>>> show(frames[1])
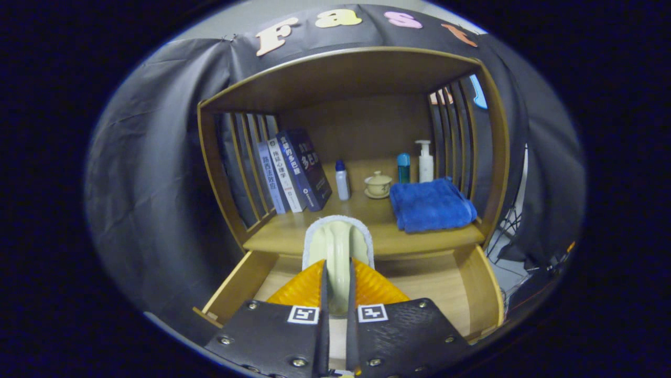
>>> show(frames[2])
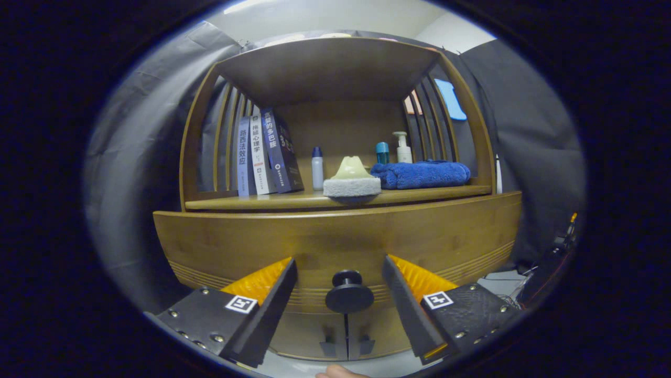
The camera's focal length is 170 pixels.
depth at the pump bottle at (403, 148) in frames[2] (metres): 0.467
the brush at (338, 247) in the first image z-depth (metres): 0.137
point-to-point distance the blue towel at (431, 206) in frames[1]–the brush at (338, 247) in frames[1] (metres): 0.256
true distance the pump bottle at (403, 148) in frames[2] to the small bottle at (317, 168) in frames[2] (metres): 0.259
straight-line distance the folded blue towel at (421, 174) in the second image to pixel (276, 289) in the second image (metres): 0.265
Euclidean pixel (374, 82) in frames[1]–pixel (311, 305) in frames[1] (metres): 0.473
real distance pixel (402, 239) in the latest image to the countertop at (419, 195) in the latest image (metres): 0.072
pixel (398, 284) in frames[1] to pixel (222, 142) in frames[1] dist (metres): 0.864
